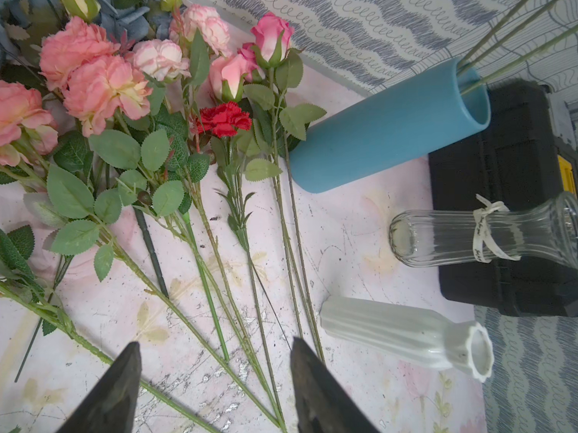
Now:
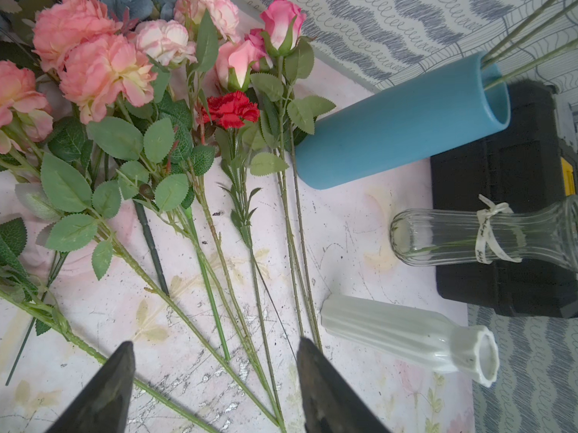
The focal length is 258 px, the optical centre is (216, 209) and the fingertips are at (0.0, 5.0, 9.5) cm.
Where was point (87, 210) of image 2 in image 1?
[89, 217]
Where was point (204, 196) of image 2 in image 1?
[201, 202]
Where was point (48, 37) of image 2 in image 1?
[52, 60]
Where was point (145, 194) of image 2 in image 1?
[144, 200]
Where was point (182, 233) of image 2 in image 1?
[180, 237]
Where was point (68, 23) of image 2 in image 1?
[71, 47]
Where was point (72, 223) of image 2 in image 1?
[76, 228]
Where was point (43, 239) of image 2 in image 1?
[49, 243]
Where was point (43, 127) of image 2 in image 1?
[49, 141]
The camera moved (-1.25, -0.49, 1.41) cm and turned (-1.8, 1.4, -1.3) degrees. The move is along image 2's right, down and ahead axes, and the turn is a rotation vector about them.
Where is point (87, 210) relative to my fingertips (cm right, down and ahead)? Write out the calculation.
Match in image 1: (89, 217)
Lens distortion: small
Corrected for the turn = (89, 217) rotated by (1.8, -1.4, 1.3) degrees = (81, 206)
Shift in x = 81 - 87 = -6 px, too small to triangulate
Estimated depth ~ 23.2 cm
Right of the camera = (x - centre x) * depth / focal length = (87 - 216) * 23.2 / 258 = -11.6 cm
Down from the camera = (y - centre y) * depth / focal length = (210 - 209) * 23.2 / 258 = 0.1 cm
Offset = (right, down, depth) - fingertips = (-11.6, 0.1, 23.2) - (0.0, 5.0, 9.5) = (-11.6, -4.9, 13.7) cm
Between the fingers? no
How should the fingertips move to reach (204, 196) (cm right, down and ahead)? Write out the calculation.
Match in image 1: (201, 202)
Lens distortion: small
Corrected for the turn = (201, 202) rotated by (1.8, -1.4, 1.3) degrees = (195, 193)
Shift in x = 195 - 204 = -9 px, too small to triangulate
Estimated depth ~ 30.4 cm
Right of the camera = (x - centre x) * depth / focal length = (204 - 216) * 30.4 / 258 = -1.4 cm
Down from the camera = (y - centre y) * depth / focal length = (196 - 209) * 30.4 / 258 = -1.5 cm
Offset = (right, down, depth) - fingertips = (-1.4, -1.5, 30.4) - (0.0, 5.0, 9.5) = (-1.4, -6.5, 20.9) cm
Between the fingers? no
